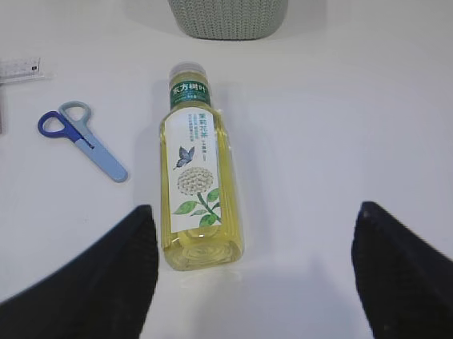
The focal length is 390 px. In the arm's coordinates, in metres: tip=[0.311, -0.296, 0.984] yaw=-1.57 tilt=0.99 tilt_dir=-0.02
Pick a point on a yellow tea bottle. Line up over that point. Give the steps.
Yellow tea bottle: pixel (198, 171)
Going straight down, the gripper lands at: (240, 316)
Offset right in the picture ≈ -0.036 m
Offset up in the picture ≈ 0.099 m
Picture right, in the arm's axes = (cos(yaw), sin(yaw)) = (cos(-1.57), sin(-1.57)) = (0.001, -1.000)
Picture up, in the arm's axes = (-sin(yaw), cos(yaw)) = (1.000, 0.001)
Move = offset right × picture right + offset up × picture up = -0.036 × (0.001, -1.000) + 0.099 × (1.000, 0.001) = (0.099, 0.036) m
New position = tip + move = (0.311, -0.296) + (0.099, 0.036) = (0.410, -0.260) m
Distance to move = √(0.099² + 0.036²) = 0.105 m
Lined up before moving (within 0.02 m)? 0.105 ≥ 0.02, so no
